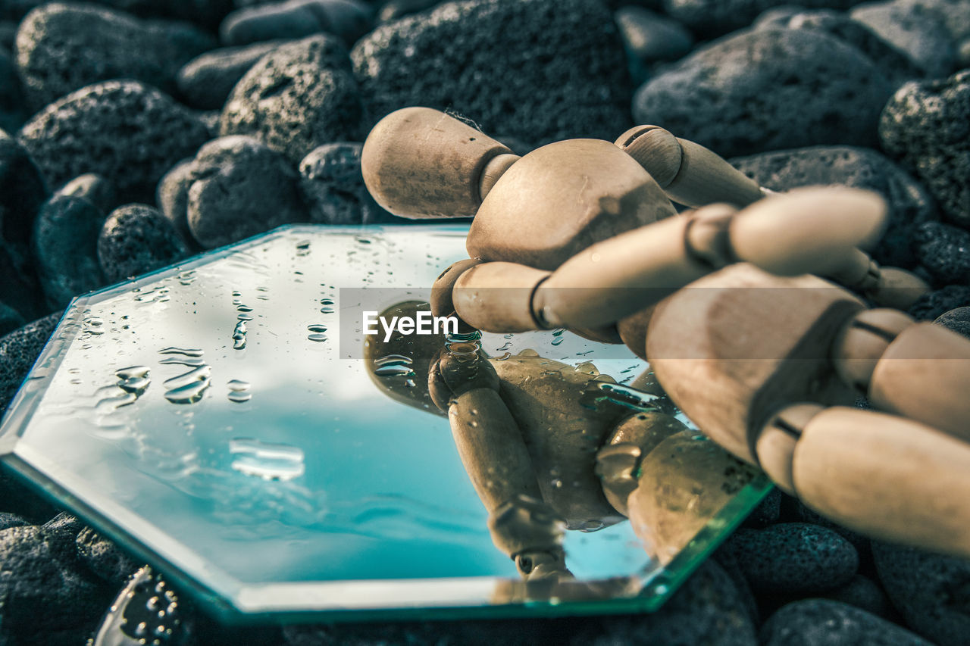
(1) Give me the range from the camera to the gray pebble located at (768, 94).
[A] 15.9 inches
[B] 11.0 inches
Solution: A
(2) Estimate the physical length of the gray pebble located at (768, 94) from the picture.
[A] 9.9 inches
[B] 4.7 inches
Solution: B
